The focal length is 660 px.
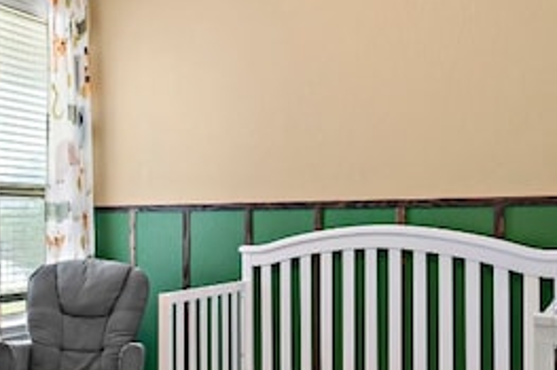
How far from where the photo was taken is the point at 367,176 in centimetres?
314

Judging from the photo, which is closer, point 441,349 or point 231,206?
point 441,349

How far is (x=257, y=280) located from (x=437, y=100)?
1.14 meters

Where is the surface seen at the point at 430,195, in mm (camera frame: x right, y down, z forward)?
(618, 49, 3018)

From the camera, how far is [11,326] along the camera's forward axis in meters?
3.31

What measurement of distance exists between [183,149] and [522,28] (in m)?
1.66

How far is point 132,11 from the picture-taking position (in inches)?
148

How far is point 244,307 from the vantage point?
3.18 m

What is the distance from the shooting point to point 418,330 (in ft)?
9.55

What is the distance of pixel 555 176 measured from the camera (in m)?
2.82

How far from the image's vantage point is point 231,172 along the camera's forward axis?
11.4ft

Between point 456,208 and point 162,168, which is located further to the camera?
point 162,168

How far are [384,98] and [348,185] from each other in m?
0.41

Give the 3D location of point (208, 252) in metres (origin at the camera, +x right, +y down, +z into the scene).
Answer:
(-0.38, 0.36, 3.50)

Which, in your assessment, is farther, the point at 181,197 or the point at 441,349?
the point at 181,197

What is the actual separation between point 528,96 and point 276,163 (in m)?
1.10

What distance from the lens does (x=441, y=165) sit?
3005 millimetres

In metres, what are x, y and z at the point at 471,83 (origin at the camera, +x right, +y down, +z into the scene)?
(0.76, -0.41, 2.96)

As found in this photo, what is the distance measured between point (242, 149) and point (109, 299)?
40.1 inches

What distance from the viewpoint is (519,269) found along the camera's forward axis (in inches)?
108

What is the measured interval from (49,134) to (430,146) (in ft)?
6.46
